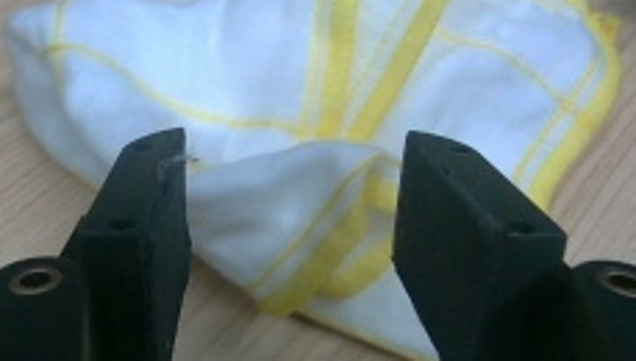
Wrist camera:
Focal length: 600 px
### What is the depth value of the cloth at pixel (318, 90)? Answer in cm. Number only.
16.6

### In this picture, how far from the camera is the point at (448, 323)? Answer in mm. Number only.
88

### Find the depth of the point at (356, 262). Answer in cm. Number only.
14.8

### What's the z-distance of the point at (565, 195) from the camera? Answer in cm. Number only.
18.8

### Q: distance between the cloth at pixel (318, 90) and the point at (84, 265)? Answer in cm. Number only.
10.5

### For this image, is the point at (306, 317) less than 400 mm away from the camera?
Yes

